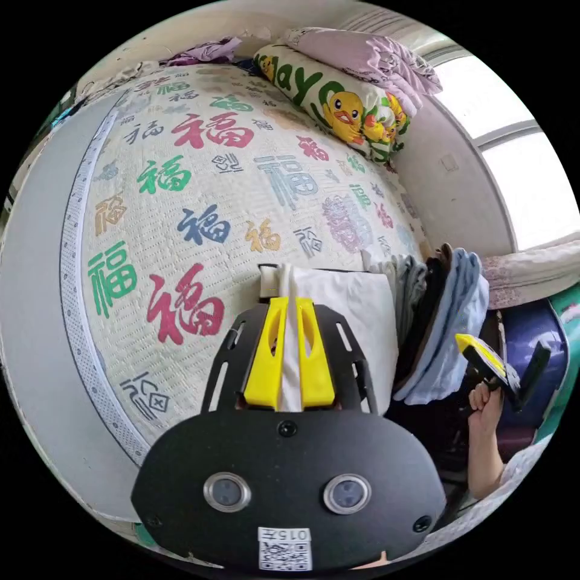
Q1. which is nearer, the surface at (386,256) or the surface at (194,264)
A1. the surface at (194,264)

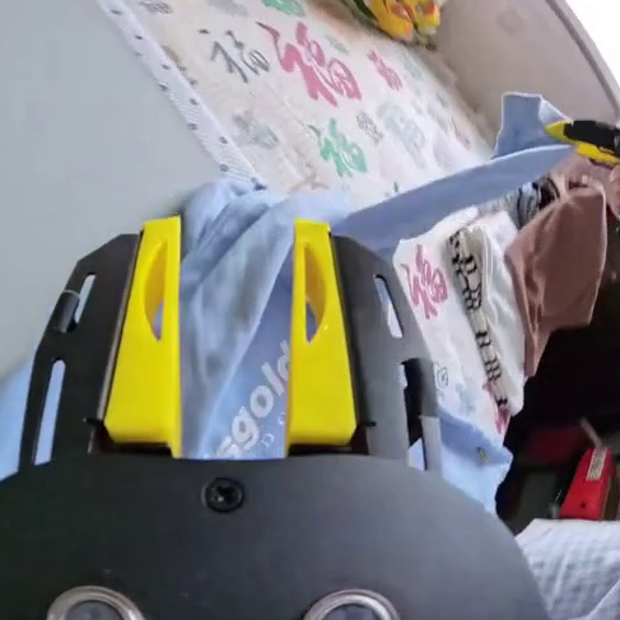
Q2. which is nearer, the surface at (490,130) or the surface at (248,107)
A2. the surface at (248,107)

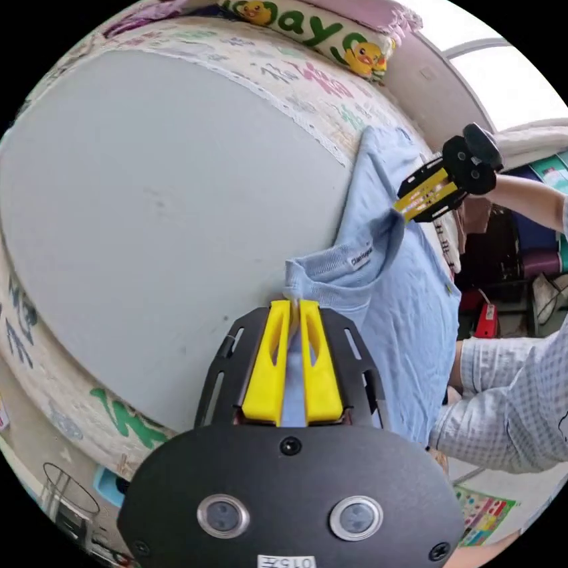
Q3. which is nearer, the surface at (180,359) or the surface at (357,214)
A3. the surface at (180,359)

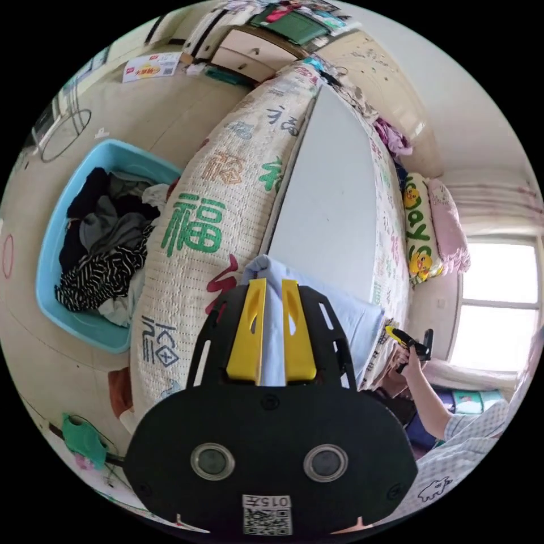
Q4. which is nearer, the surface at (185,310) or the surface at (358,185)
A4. the surface at (185,310)

